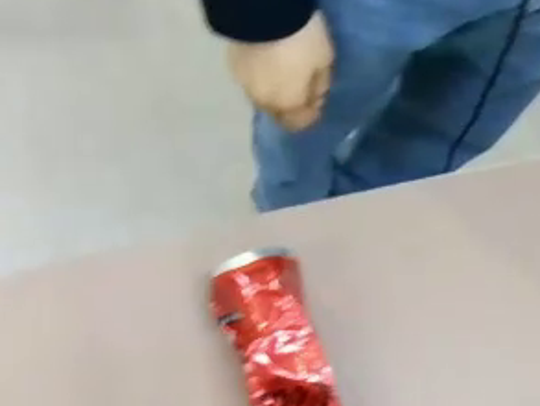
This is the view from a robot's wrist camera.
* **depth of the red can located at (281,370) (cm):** 34.3
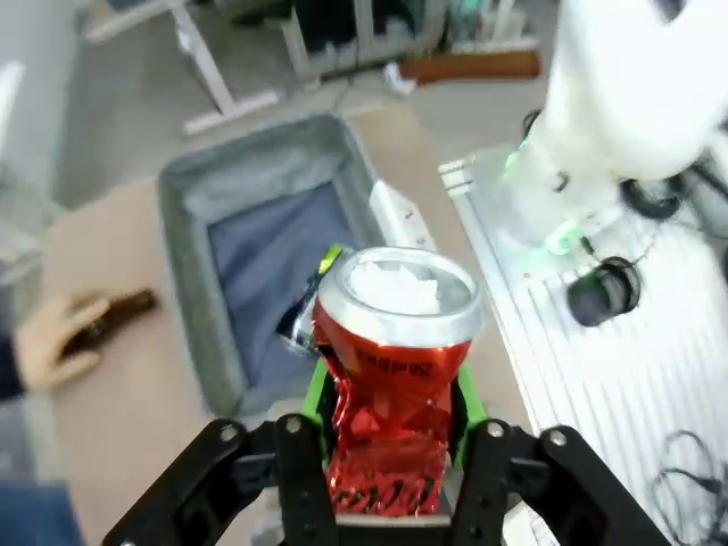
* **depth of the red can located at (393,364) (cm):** 10.8
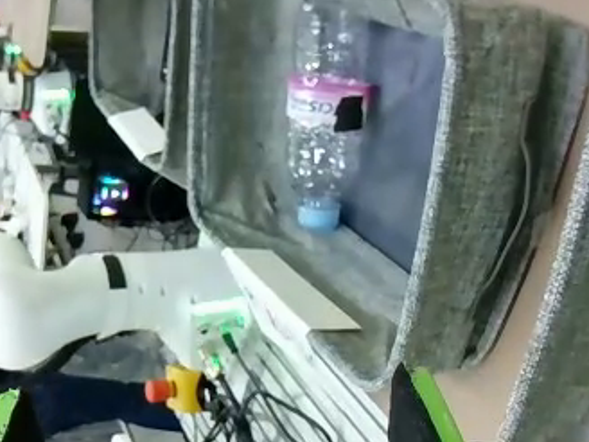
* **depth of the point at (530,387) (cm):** 26.1
